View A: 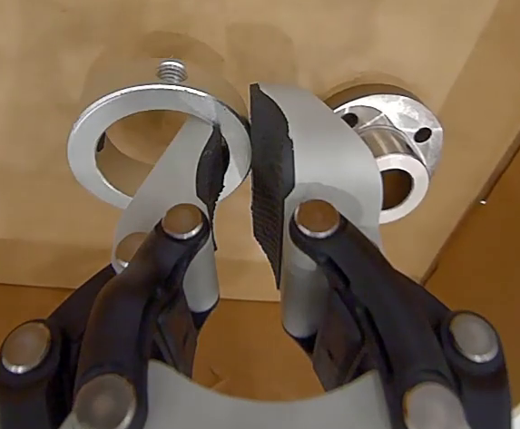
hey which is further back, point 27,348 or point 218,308 It's point 218,308.
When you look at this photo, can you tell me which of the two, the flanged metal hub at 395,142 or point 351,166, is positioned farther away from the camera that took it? the flanged metal hub at 395,142
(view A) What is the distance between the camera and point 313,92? Around 14.2cm.
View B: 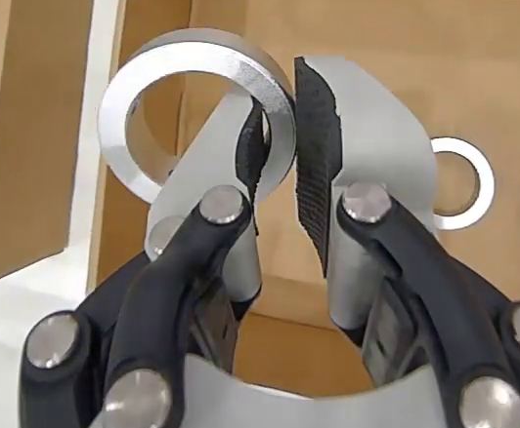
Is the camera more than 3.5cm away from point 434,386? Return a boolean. true
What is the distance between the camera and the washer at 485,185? 24.0cm from the camera.
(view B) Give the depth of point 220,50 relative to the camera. Depth: 11.4cm.
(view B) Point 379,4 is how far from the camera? Point 379,4 sits about 25.4cm away.
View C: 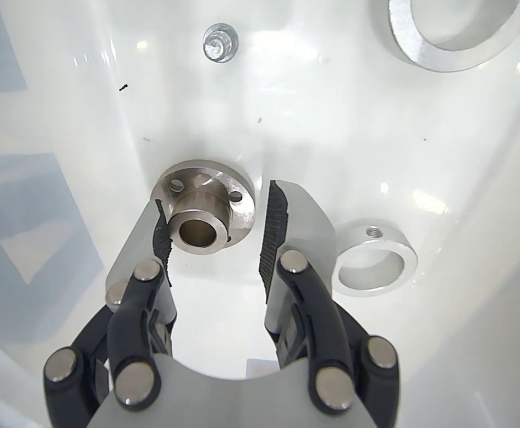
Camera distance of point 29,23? I'd estimate 8.8cm.
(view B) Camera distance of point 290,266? It's about 30.2cm away.
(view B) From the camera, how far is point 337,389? 24.3cm.
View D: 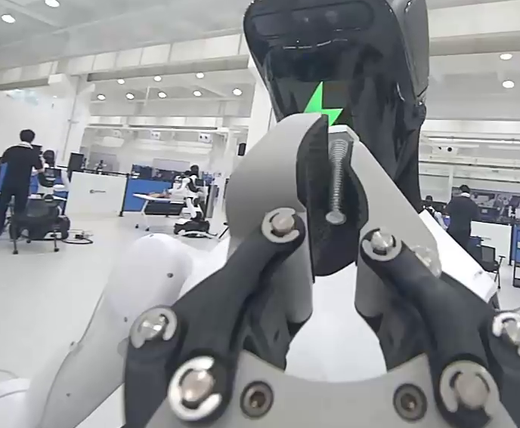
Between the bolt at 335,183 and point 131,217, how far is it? 770.5cm
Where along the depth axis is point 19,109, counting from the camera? 743.7cm from the camera.
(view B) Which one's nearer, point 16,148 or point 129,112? Point 129,112.
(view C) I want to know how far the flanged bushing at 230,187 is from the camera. It's roughly 12.5cm from the lens.
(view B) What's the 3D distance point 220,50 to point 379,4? I'd say 17.9cm.
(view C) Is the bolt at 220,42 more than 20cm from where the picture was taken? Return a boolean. false
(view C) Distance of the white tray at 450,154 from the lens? Approximately 12.5cm.
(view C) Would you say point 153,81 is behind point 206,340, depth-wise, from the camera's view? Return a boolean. false
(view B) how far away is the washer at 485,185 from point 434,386 Around 20.0cm, point to point.
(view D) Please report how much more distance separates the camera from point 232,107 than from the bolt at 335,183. Point 232,107 is farther by 713.0cm.
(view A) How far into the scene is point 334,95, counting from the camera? Maybe 14.4cm.
